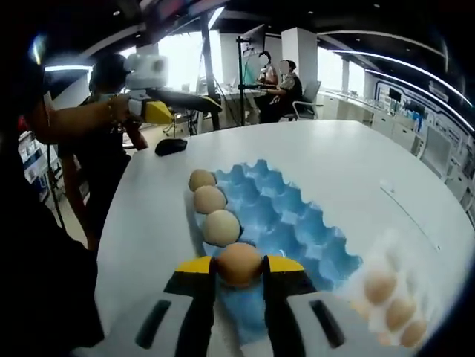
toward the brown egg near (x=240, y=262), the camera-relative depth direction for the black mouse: closer
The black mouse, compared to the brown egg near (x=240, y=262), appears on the left side in the image.
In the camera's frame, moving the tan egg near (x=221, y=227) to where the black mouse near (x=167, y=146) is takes 18.7cm to the left, 14.6cm up and 25.2cm forward.
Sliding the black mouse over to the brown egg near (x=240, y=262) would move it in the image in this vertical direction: down.
